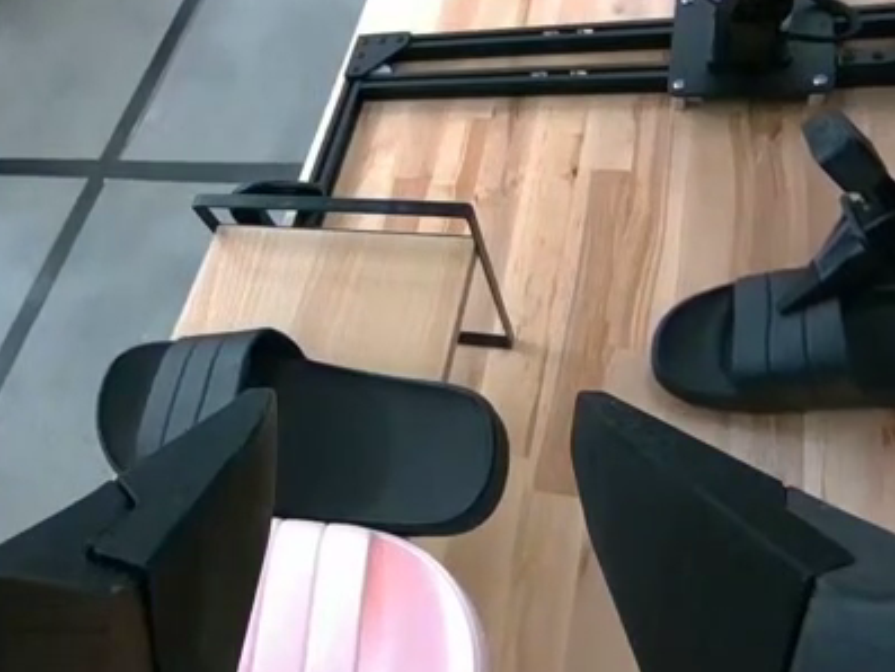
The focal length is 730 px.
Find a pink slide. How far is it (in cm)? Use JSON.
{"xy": [364, 634], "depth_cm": 32.2}
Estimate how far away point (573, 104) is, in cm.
69.3
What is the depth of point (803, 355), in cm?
46.9
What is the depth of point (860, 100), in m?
0.601
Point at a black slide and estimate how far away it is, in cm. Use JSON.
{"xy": [391, 440], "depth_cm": 38.5}
